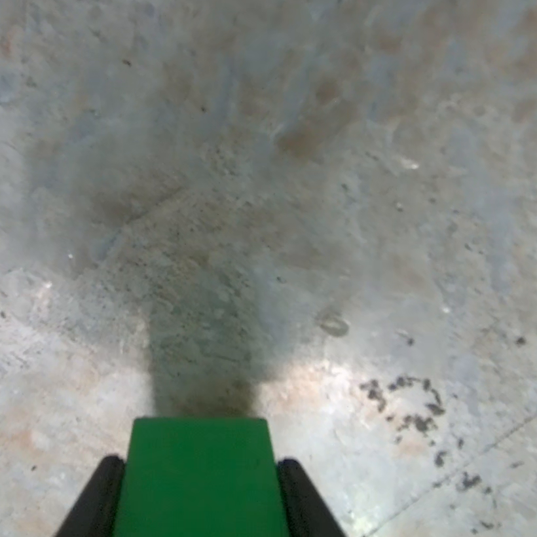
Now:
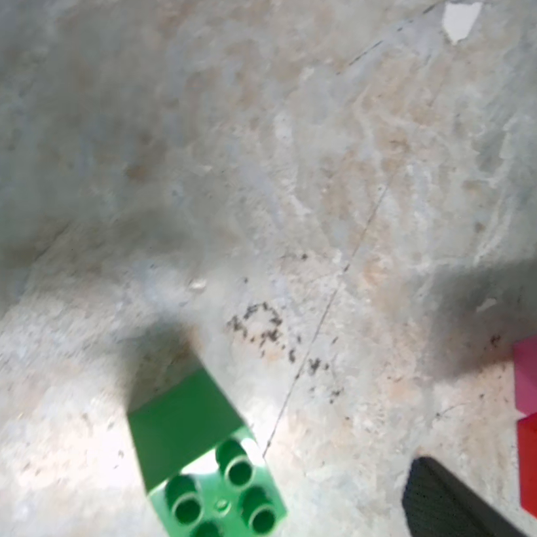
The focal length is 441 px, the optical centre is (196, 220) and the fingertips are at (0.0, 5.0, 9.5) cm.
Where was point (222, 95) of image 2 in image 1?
[484, 48]
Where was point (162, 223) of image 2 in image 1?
[312, 226]
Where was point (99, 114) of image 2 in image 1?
[264, 38]
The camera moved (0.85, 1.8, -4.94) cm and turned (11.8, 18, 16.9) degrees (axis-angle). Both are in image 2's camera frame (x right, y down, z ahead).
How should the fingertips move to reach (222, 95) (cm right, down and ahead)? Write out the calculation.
Match in image 1: (484, 48)
Lens distortion: small
With the camera's turn undone = (484, 48) rotated by (-11.8, -18, -16.9) degrees = (268, 115)
Disparity in x = 268 - 222 = 46 px
Pixels from centre = 268 - 196 = 72 px
Depth = (focal length * move right - pixels from centre * move ahead) / disparity = (441 * 0.85 - 72 * (-4.94)) / 46 = (374.85 - (-355.68)) / 46 = 730.53 / 46 = 15.9 cm
Right of the camera: about 1.0 cm
Down from the camera: about -4.2 cm
From the fingertips = (right, down, depth) - fingertips = (1.0, -4.2, 15.9) - (0.0, 5.0, 9.5) = (1.0, -9.2, 6.4) cm
Would closing now pinch that exact spot? no
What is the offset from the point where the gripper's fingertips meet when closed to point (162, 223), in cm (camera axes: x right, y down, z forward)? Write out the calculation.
Match in image 1: (312, 226)
Lens distortion: small
With the camera's turn undone = (312, 226) rotated by (-11.8, -18, -16.9) degrees = (183, 303)
Disparity in y = 303 - 223 = 80 px
Pixels from centre = 303 - 220 = 83 px
Depth = (focal length * move down - pixels from centre * move ahead) / disparity = (441 * 1.8 - 83 * (-4.94)) / 80 = (793.8 - (-410.02)) / 80 = 1203.82 / 80 = 15.0 cm
Right of the camera = (x - centre x) * depth / focal length = (162 - 196) * 15.0 / 441 = -1.2 cm
Down from the camera = (y - centre y) * depth / focal length = (223 - 220) * 15.0 / 441 = 0.1 cm
From the fingertips = (right, down, depth) - fingertips = (-1.2, 0.1, 15.0) - (0.0, 5.0, 9.5) = (-1.2, -4.9, 5.5) cm
Would closing now pinch that exact spot? no
